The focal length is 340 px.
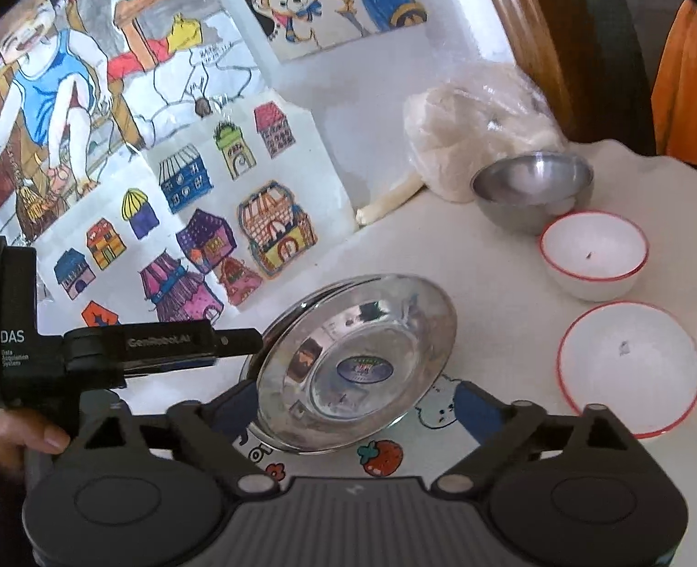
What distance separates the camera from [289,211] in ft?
1.302

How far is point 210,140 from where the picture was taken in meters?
0.327

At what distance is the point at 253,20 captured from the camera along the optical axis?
0.966 ft

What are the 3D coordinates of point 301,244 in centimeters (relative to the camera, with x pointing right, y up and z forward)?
(-5.7, 4.8, 41.2)

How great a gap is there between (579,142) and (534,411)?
527mm

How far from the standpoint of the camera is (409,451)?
184mm

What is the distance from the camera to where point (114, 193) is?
292 mm

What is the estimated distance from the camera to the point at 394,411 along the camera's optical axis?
18.8 cm

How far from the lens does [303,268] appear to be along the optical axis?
0.413 meters

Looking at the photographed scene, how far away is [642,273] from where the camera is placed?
0.632 feet

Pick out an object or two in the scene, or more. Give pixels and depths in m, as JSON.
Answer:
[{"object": "table cloth", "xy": [489, 305], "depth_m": 0.249}]

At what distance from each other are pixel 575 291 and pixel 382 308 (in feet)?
0.490

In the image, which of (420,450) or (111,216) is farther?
(111,216)

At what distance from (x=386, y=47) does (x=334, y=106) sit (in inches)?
4.82

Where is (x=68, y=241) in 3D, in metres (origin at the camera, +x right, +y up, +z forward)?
(-0.308, 0.052, 0.278)

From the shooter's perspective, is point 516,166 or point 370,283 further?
point 516,166

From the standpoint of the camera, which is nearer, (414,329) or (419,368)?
(419,368)

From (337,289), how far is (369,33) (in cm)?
34.7
